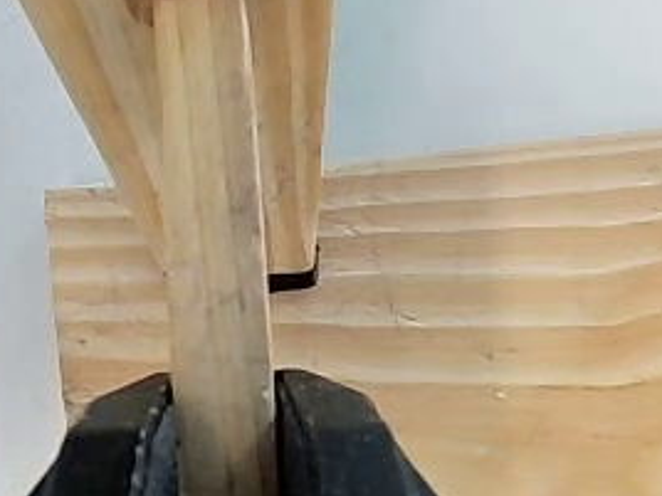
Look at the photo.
viewer distance to point 482,45 (cm) ... 22.4
dist point 621,472 to point 302,85 (cm) ... 13.7
depth difference (point 621,472 farther than point 100,38) (cm) ... 10.0
